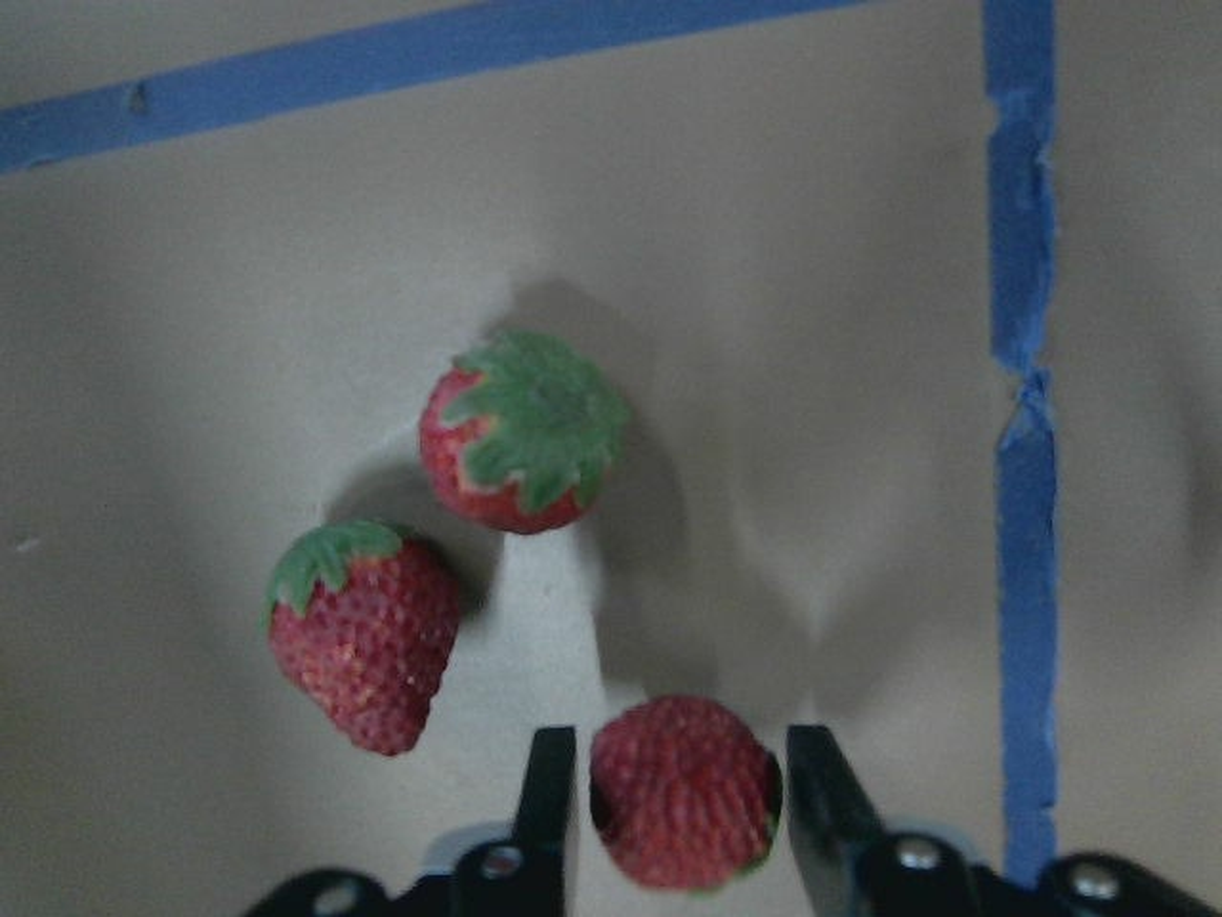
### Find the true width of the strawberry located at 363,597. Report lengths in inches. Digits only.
1.2

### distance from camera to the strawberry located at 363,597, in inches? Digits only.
5.6

